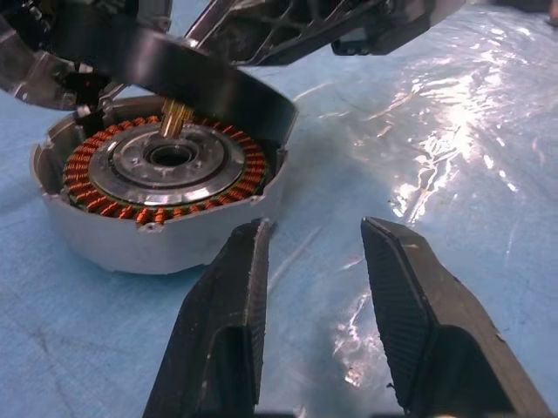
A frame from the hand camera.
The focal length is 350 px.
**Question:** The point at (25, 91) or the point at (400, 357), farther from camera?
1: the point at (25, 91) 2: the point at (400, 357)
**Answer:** 1

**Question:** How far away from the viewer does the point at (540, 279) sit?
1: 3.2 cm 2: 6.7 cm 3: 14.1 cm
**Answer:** 3

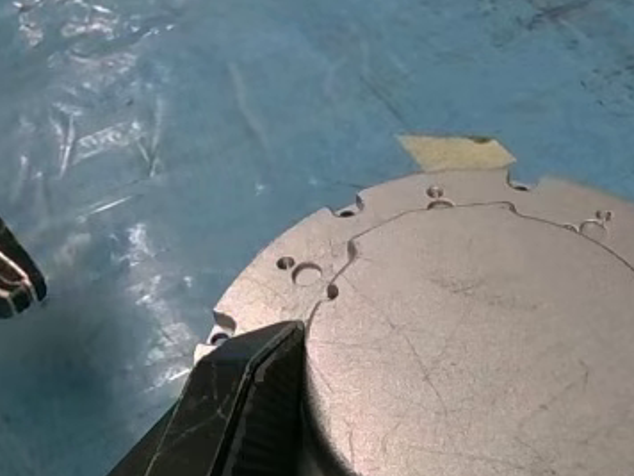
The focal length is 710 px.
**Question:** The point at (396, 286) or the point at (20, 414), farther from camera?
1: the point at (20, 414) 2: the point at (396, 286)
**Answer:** 1

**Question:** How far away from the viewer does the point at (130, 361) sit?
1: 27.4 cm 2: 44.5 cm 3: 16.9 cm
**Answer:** 3

